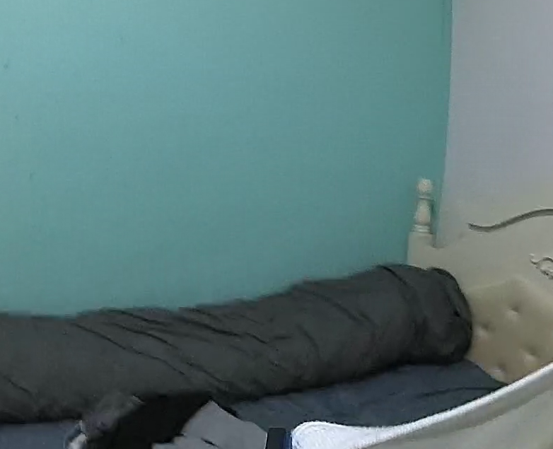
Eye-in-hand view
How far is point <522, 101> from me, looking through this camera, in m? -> 1.07 m
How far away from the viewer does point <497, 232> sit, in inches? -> 49 in
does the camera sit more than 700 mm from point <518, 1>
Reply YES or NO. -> YES
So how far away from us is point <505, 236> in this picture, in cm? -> 120 cm
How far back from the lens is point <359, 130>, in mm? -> 1418 mm
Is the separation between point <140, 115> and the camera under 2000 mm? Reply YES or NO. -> YES
